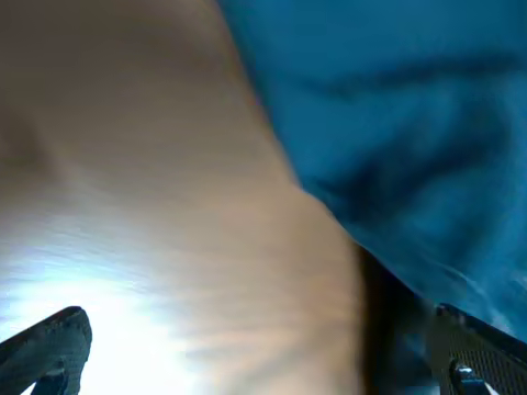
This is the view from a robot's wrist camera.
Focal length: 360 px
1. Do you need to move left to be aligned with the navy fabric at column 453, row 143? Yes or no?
no
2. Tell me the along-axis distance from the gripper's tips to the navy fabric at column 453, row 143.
about 172 millimeters
